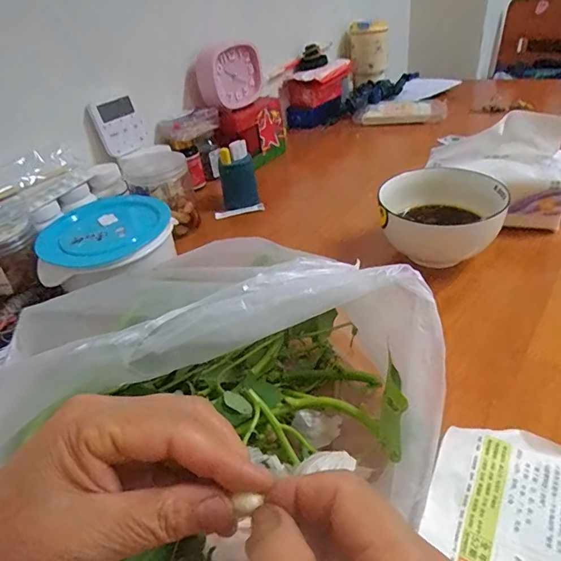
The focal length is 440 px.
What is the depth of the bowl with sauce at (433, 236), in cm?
52.2
